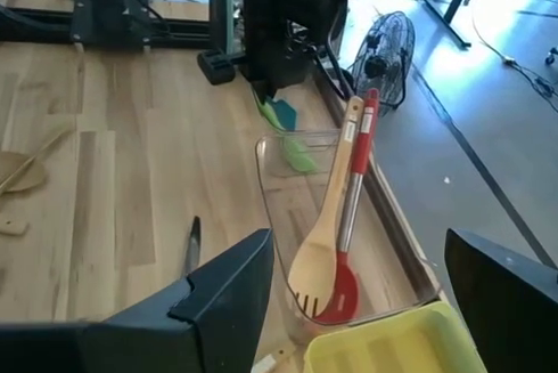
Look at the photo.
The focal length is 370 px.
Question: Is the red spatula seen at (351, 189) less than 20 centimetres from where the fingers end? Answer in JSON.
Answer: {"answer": false}

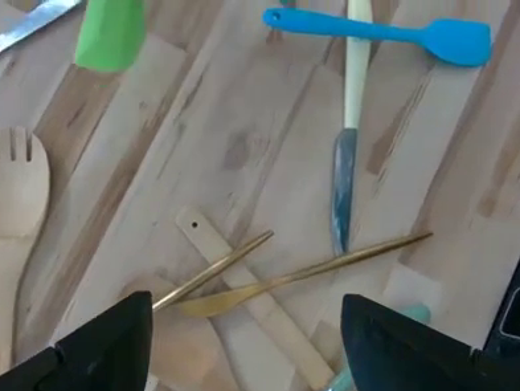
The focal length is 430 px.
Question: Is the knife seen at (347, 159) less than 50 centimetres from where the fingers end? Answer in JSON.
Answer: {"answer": true}

